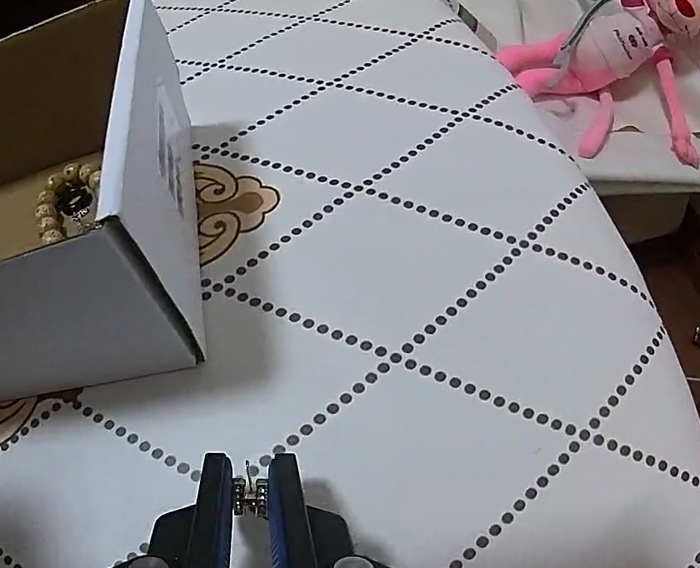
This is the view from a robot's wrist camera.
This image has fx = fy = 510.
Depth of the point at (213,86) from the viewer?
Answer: 0.230 meters
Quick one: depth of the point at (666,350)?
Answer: 0.152 meters
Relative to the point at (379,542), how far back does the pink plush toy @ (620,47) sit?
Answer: 0.437 meters
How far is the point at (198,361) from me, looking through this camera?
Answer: 0.154 meters
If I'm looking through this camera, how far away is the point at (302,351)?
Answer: 0.156 meters
